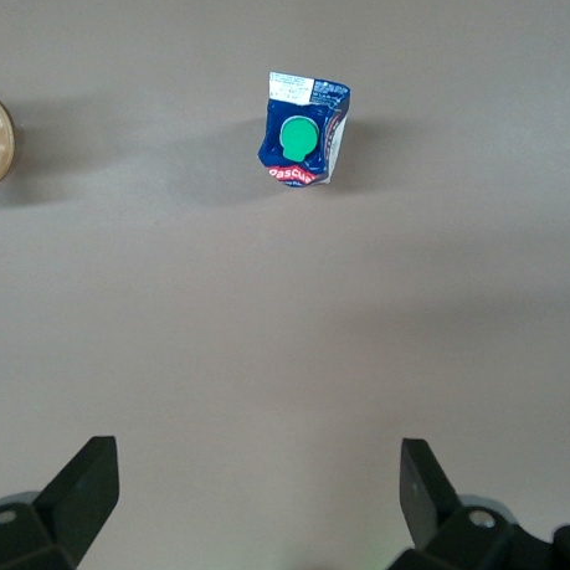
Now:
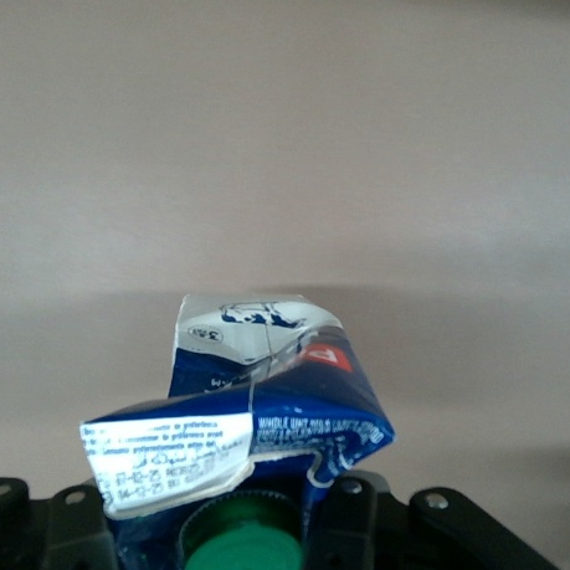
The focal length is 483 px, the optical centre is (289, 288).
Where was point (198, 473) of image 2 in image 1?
moved
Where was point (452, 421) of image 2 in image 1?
[513, 183]
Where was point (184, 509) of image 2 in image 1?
on the gripper
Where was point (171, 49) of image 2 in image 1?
out of view
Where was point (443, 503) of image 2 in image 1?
on the gripper
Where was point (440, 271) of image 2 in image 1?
[501, 67]
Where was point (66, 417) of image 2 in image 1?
[237, 196]
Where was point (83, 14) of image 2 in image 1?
out of view
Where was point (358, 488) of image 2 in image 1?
on the gripper
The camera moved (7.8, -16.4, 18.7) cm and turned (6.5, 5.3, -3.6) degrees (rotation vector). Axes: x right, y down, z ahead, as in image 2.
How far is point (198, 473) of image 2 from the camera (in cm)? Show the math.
Match in image 1: it moved, so can't triangulate
Estimated depth ≈ 10.8 cm
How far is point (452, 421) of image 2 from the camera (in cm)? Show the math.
Match in image 1: (513, 183)
Lens distortion: small
Corrected for the turn = (513, 183) rotated by (-6.5, -5.3, 3.6) degrees = (462, 254)
Shift in y = 254 − 421 = -167 px
Pixels from centre = 254 − 288 = -34 px
Depth = (focal length × move down − pixels from centre × move ahead) / shift = (483 × (-16.4) − (-34) × 18.7) / (-167) = (-7921.2 − (-635.8)) / (-167) = -7285.4 / (-167) = 43.6 cm
